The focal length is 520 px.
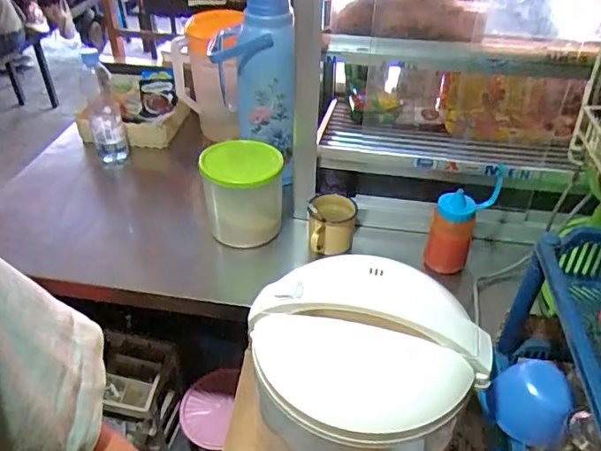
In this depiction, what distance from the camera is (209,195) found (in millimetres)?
880

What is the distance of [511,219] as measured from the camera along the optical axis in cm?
91.9

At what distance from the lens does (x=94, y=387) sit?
0.368 metres

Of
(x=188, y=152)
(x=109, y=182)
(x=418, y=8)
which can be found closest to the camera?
(x=418, y=8)

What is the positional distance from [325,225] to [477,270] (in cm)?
30.3

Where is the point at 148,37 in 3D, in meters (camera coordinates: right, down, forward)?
(-0.436, -0.541, 1.490)

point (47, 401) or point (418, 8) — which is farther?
point (418, 8)

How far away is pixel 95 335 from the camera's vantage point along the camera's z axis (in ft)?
1.310

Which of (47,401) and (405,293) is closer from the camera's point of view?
(47,401)

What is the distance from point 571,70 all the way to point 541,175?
0.175 meters

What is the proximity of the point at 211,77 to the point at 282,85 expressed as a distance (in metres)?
0.236

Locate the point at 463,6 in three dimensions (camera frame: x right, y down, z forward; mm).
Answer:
(270, -362, 858)

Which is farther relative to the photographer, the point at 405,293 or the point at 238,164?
the point at 238,164

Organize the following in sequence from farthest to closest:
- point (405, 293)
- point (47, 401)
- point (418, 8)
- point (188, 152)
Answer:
point (188, 152)
point (418, 8)
point (405, 293)
point (47, 401)

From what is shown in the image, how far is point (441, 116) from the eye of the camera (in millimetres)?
1032

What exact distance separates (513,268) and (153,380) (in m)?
0.834

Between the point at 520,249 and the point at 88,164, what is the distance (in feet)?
3.205

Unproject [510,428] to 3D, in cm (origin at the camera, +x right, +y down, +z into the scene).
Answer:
(25.6, 24.7, 63.1)

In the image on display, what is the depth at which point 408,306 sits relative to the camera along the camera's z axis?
1.849 ft

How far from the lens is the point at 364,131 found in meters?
1.066

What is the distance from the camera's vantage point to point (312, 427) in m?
0.526

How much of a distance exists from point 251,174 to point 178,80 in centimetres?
48.8

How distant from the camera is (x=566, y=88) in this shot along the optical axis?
0.927 metres
